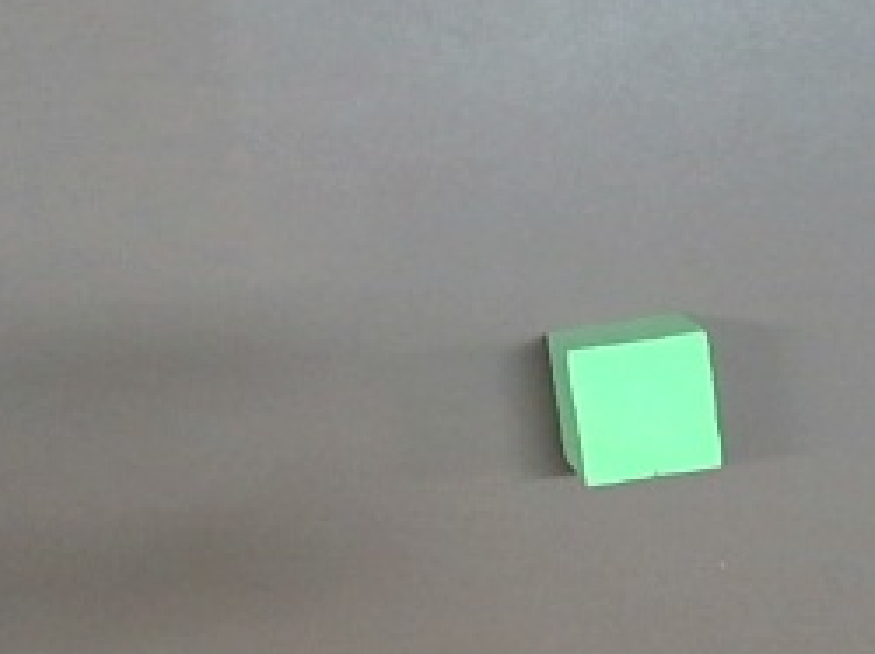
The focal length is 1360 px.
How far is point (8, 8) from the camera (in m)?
0.589
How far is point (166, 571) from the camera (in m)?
0.639
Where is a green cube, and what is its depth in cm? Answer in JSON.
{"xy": [635, 382], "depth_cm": 56.4}
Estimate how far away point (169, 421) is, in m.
0.625
